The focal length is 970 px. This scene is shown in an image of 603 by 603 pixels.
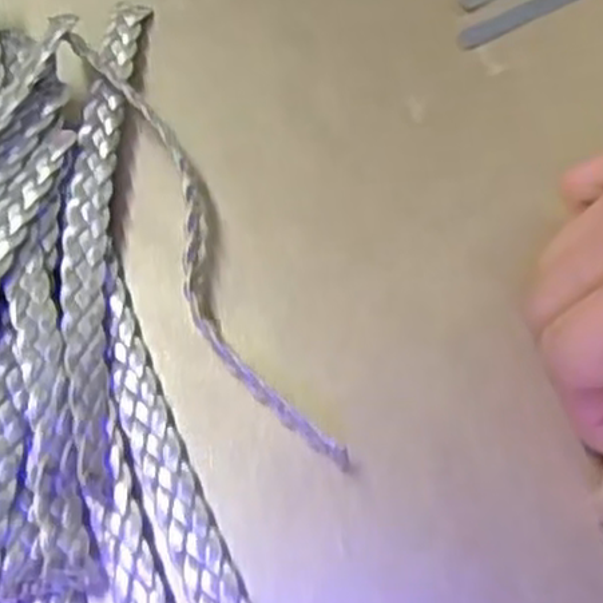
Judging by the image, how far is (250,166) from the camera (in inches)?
12.06

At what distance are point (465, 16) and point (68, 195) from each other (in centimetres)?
15.1

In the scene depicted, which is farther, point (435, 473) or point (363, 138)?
point (363, 138)

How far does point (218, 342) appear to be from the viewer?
0.881 ft

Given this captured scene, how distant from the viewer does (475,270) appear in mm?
288

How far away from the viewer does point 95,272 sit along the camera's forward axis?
0.28 m

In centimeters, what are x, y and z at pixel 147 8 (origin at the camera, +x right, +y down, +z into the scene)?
(-5.4, -10.2, 32.8)

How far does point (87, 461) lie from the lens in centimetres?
24.7

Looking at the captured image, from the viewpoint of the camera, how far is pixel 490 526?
0.26 m

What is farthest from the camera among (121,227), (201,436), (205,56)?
(205,56)

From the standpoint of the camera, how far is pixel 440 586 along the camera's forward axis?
0.26 meters

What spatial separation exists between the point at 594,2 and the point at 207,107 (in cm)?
14.1

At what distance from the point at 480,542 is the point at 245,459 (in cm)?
6.5

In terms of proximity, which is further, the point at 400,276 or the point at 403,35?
the point at 403,35

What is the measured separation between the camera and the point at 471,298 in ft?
0.93

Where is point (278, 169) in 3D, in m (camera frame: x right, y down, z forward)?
(-0.007, -0.042, 0.306)

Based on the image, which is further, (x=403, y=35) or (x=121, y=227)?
(x=403, y=35)

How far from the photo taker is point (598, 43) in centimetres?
32.6

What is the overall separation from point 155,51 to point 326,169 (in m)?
0.07

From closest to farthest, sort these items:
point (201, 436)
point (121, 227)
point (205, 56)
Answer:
point (201, 436)
point (121, 227)
point (205, 56)

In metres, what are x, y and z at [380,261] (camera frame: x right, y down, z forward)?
(0.023, -0.012, 0.291)

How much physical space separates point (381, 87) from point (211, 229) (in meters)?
0.08

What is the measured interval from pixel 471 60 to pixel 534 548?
159mm
